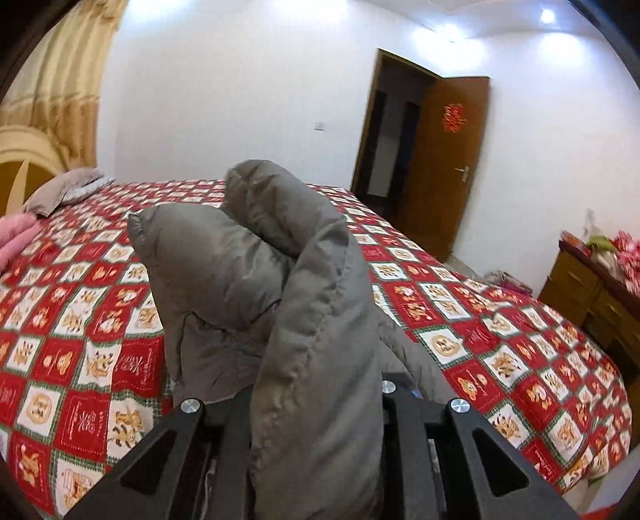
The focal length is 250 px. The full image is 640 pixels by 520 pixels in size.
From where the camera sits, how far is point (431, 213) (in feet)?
6.792

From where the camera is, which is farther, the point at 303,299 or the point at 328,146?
the point at 328,146

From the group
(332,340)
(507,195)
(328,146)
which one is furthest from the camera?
(328,146)

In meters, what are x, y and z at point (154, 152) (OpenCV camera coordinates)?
(-1.321, -0.985, 1.417)

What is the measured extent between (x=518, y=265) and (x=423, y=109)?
169.3cm

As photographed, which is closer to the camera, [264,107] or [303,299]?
[303,299]

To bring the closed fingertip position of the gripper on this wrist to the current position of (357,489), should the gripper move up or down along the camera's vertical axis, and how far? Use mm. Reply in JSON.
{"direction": "down", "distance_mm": 22}

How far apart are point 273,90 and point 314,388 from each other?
205.3cm

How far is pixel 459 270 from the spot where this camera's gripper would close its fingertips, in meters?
2.067

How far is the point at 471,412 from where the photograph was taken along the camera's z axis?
61 mm

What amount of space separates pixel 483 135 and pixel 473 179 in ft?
1.289

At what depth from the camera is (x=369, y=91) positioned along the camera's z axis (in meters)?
1.640

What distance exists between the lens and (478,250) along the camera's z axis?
65.08 inches

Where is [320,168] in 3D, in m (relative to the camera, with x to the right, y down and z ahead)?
(-0.021, -0.928, 1.958)

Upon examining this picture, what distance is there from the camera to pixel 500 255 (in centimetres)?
145.6

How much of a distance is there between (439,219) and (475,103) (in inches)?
43.42

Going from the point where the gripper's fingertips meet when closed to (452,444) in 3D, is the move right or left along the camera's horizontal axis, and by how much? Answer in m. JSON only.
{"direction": "right", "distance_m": 0.039}

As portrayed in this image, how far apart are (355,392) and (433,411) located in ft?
0.099

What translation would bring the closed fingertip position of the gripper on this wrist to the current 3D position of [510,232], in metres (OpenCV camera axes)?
(1.313, -0.354, 1.224)

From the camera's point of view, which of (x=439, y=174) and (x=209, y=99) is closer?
(x=209, y=99)

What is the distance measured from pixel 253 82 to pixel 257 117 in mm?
305

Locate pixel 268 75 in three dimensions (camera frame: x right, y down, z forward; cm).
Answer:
(-41.2, -152.7, 137.4)

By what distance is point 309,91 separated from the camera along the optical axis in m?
1.541

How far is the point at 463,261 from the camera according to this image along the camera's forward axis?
1806 mm

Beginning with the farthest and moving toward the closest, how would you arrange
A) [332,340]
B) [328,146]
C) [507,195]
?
[328,146] → [507,195] → [332,340]

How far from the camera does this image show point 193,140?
149.5 centimetres

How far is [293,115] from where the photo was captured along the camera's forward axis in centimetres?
162.9
